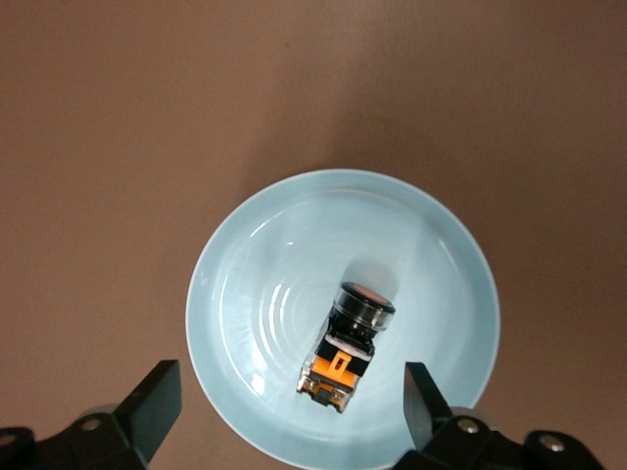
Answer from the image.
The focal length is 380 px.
Question: how far to strafe and how far to raise or lower to aim at the pale blue glazed plate at (x=245, y=293)
Answer: left 0.034 meters and up 0.022 meters

Question: Along the approach direction, how far is the pale blue glazed plate at (x=245, y=293) past the fingertips?
Answer: 0.076 meters

